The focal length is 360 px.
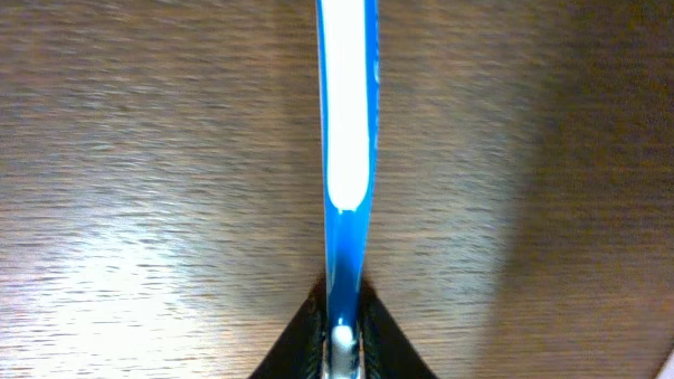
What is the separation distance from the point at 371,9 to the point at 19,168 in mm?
82

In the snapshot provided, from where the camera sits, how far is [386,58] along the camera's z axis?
68 mm

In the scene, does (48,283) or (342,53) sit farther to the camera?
(48,283)

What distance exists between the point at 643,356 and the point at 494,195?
72mm

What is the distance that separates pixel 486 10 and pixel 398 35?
1.6 cm

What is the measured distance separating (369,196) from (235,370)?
0.071 metres

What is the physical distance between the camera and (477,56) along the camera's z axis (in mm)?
67

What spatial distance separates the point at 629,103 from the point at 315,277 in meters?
0.078

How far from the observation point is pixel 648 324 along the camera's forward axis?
0.095 metres

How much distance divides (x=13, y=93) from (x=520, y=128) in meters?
0.102

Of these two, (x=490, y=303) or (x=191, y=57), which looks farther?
(x=490, y=303)

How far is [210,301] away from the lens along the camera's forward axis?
95 mm

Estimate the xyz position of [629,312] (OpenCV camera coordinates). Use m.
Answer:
(0.078, 0.033, 0.094)

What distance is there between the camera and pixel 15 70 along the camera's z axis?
0.234ft

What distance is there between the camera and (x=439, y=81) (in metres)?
0.070

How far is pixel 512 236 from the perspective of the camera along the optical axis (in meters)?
0.084

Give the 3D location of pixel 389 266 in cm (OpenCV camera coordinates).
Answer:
(1.3, 1.9, 8.9)

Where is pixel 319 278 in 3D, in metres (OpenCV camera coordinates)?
(-0.004, 0.022, 0.091)

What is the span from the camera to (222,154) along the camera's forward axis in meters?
0.078

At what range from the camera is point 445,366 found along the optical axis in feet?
0.340

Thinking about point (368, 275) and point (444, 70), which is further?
point (368, 275)
